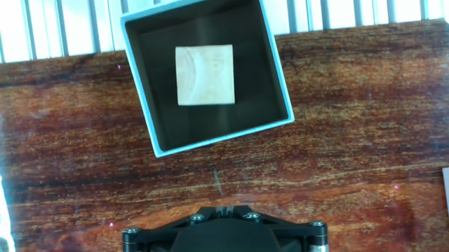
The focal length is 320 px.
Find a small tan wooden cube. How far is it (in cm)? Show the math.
Location: (205, 62)
Edge pixels: (203, 46), (206, 104)
Size in the image = √((206 - 203)² + (104 - 46)²) = 58 px
Actual size ≈ 6.0 cm
Distance = focal length · actual size / size in the image = 320 · 6.0 / 58 = 33.1 cm
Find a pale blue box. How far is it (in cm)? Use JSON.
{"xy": [186, 23], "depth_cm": 38.2}
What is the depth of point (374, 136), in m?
0.393
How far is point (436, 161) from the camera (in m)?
0.394
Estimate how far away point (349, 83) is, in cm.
39.0
